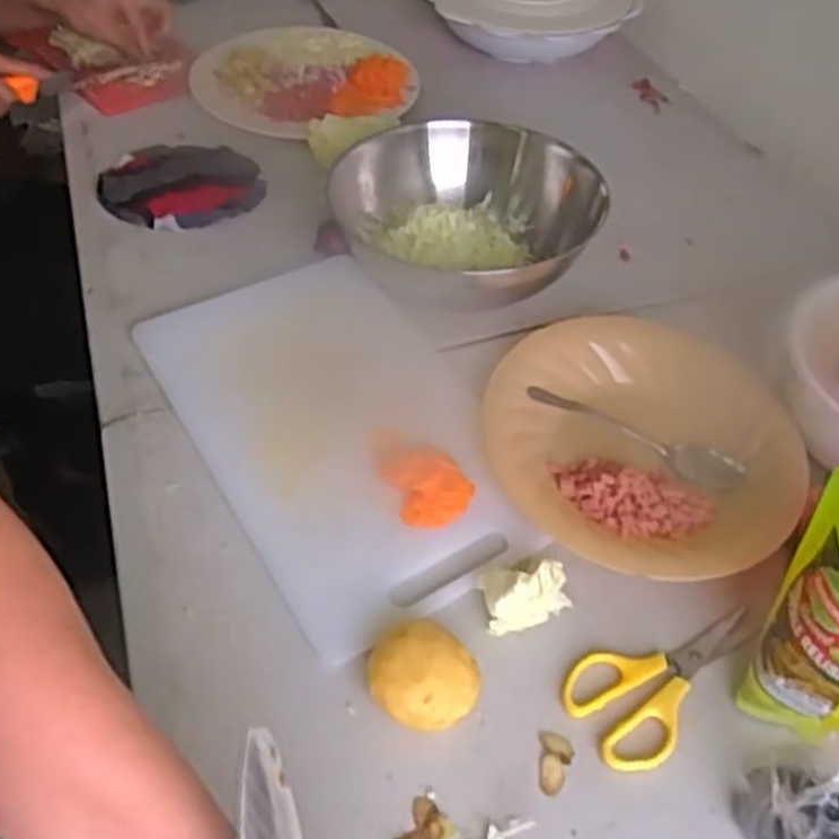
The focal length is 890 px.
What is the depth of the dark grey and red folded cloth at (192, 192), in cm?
89.7
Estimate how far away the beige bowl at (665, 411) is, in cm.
65.6
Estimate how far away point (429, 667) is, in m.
0.505
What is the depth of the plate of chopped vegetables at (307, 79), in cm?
107.8
